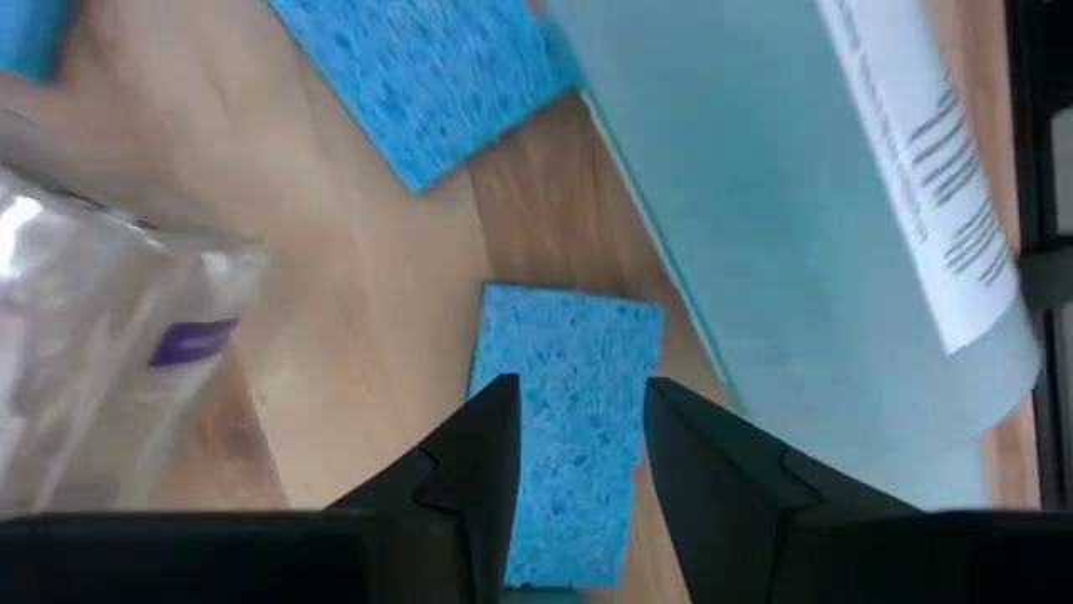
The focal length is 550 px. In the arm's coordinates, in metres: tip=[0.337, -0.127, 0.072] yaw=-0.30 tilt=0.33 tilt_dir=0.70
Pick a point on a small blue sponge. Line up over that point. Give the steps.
Small blue sponge: at (567, 395)
Going straight down, the gripper lands at: (534, 351)
Offset right in the picture ≈ 0.011 m
Offset up in the picture ≈ -0.015 m
Picture right, in the arm's axes = (cos(yaw), sin(yaw)) = (cos(-0.30), sin(-0.30)) = (0.955, -0.296)
Picture up, in the arm's axes = (-sin(yaw), cos(yaw)) = (0.296, 0.955)
Move = offset right × picture right + offset up × picture up = 0.011 × (0.955, -0.296) + (-0.015) × (0.296, 0.955) = (0.006, -0.018) m
New position = tip + move = (0.337, -0.127) + (0.006, -0.018) = (0.343, -0.145) m
Length of the move = √(0.006² + (-0.018)²) = 0.019 m
Lined up to begin with (within 0.02 m)? 0.019 < 0.02, so yes
